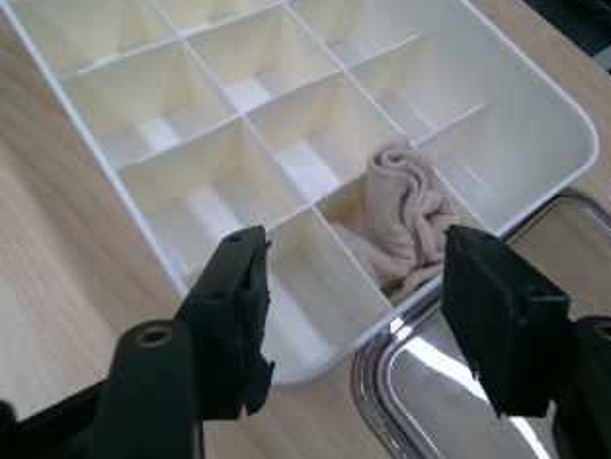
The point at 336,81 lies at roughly 9.1 inches from the camera.
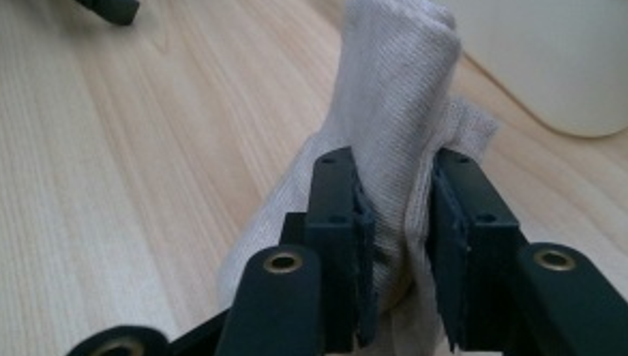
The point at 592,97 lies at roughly 6.3 inches from the camera.
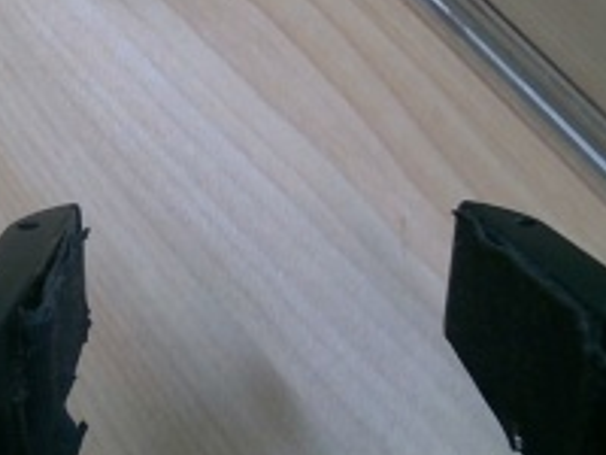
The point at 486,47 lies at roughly 7.5 inches from the camera.
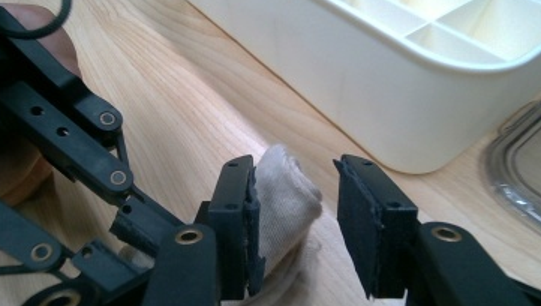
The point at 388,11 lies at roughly 7.6 inches from the camera.
